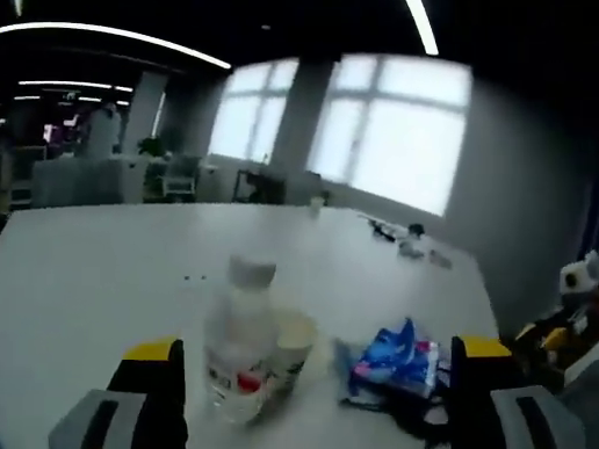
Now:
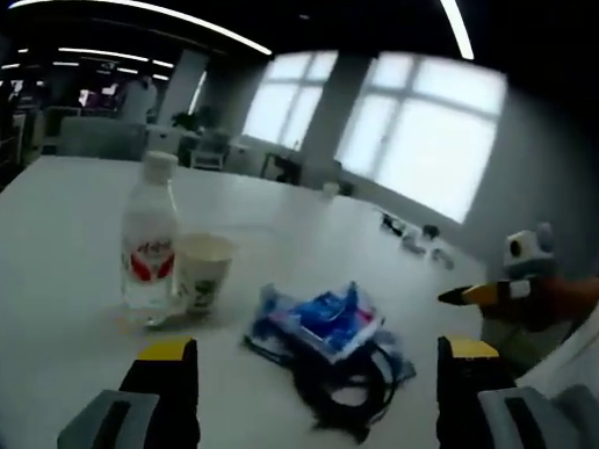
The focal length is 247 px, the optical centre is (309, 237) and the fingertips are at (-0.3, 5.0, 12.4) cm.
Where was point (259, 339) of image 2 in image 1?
[354, 396]
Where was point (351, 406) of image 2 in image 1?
[445, 424]
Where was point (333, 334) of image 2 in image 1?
[411, 370]
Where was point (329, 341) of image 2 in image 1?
[411, 378]
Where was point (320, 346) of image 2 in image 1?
[412, 387]
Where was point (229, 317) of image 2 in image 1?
[312, 381]
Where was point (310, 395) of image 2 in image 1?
[413, 428]
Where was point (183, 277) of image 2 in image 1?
[271, 367]
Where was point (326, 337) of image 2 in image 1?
[411, 378]
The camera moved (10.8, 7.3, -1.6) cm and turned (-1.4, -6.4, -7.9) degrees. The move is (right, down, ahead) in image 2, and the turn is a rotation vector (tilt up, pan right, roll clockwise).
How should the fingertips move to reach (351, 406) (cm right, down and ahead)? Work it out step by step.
Match in image 1: (445, 424)
Lens distortion: too large to triangulate
Estimated depth ≈ 19.9 cm
Right of the camera ≈ 4.1 cm
Down from the camera ≈ 16.7 cm
Offset = (right, down, depth) - fingertips = (4.1, 16.7, 19.9) - (-0.3, 5.0, 12.4) = (4.4, 11.7, 7.5) cm
Between the fingers? no
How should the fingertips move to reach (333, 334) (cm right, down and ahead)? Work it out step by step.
Match in image 1: (411, 370)
Lens distortion: too large to triangulate
Estimated depth ≈ 26.1 cm
Right of the camera ≈ 2.7 cm
Down from the camera ≈ 10.9 cm
Offset = (right, down, depth) - fingertips = (2.7, 10.9, 26.1) - (-0.3, 5.0, 12.4) = (3.0, 5.9, 13.7) cm
Between the fingers? no
